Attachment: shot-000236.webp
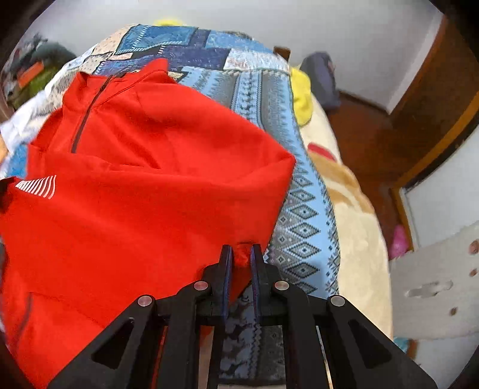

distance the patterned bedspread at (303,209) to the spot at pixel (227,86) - 22.5 cm
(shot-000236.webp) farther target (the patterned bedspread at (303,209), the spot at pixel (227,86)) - the spot at pixel (227,86)
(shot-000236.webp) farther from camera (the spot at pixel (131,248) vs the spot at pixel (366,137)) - the spot at pixel (366,137)
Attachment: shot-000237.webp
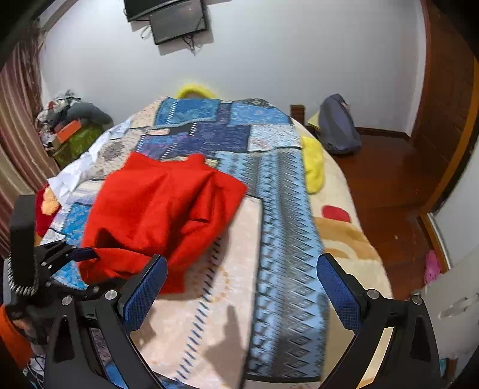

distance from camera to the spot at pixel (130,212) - 24.2 cm
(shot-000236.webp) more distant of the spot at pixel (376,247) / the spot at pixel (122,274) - the spot at pixel (376,247)
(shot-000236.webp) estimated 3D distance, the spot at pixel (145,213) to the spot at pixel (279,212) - 9.9 cm
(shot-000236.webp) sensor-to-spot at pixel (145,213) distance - 12.2 cm
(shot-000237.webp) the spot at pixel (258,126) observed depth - 47.8 cm
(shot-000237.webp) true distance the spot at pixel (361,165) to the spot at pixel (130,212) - 141.3 cm
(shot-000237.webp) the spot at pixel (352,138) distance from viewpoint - 112.3 cm
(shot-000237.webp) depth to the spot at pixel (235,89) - 123.5 cm
